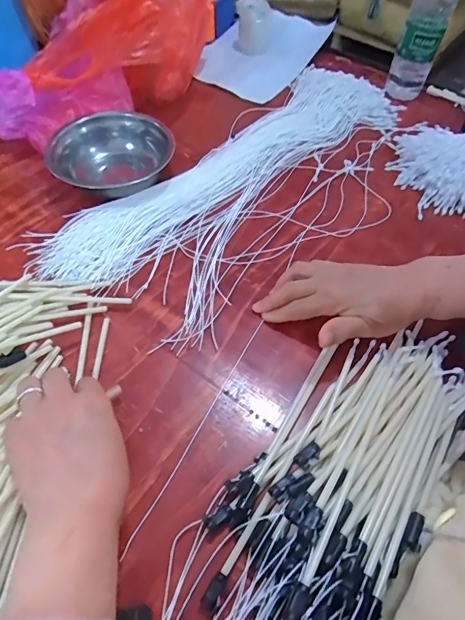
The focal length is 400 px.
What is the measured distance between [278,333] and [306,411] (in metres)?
0.090

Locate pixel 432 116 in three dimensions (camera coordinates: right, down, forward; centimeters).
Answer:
(36.2, -34.9, 72.1)

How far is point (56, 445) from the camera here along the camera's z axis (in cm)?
26.7

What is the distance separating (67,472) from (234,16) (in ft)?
2.927

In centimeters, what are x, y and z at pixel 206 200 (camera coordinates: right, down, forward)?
(-3.4, -14.7, 53.5)

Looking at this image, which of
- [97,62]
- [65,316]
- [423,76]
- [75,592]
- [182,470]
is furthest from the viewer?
[423,76]

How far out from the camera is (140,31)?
1.784ft

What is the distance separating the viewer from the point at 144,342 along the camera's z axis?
42.1 centimetres

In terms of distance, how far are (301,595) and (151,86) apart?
0.681 metres

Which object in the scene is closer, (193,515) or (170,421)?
(193,515)

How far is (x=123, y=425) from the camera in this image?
1.216 feet

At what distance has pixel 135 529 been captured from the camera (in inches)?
12.71

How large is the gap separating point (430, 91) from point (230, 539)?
812 millimetres

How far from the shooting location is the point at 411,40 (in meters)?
0.648

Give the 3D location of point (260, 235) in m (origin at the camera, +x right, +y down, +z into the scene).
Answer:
(0.036, -0.096, 0.515)

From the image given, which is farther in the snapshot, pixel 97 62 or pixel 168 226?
pixel 97 62

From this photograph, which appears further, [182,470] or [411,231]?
[411,231]

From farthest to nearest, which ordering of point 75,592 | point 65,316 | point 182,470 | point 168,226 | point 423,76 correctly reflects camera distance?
point 423,76
point 168,226
point 65,316
point 182,470
point 75,592

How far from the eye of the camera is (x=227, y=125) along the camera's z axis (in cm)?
61.8

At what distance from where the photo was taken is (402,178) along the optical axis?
566 mm

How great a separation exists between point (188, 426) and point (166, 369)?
63 millimetres

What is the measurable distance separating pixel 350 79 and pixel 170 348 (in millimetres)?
603

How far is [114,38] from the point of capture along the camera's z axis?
1.808 feet
